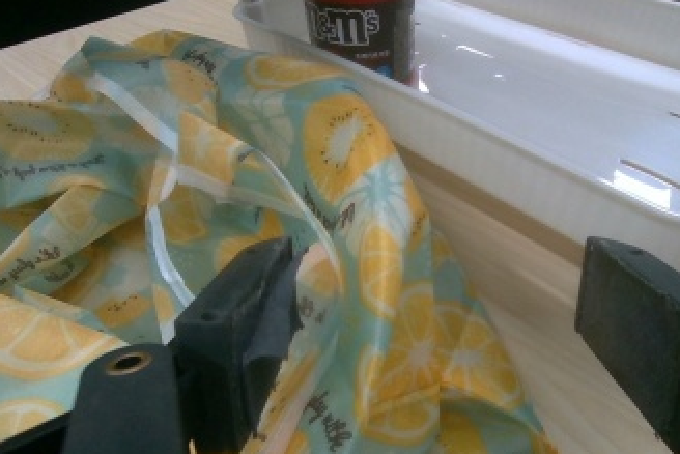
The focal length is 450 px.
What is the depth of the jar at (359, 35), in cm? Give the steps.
Physical size ≈ 6.1 cm
Edge pixels: (309, 35), (413, 35)
Apparent size = 413 - 309 = 104 px
Distance = focal length * physical size / apparent size = 450 * 6.1 / 104 = 26.4 cm
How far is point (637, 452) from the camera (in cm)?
17.3
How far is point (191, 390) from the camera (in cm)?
6.6
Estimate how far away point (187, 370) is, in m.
0.07
